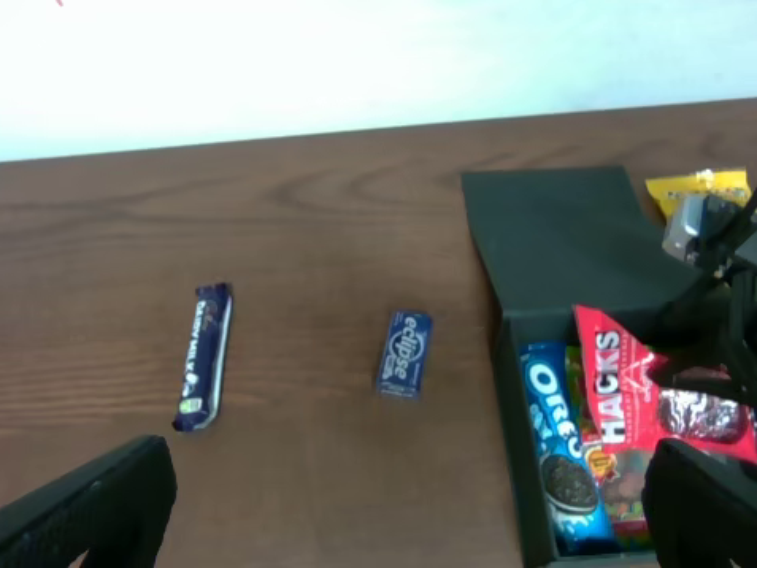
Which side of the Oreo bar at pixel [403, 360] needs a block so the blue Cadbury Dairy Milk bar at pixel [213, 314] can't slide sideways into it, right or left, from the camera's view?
left

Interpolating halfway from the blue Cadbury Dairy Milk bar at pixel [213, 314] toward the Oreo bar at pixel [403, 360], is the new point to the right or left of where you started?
right

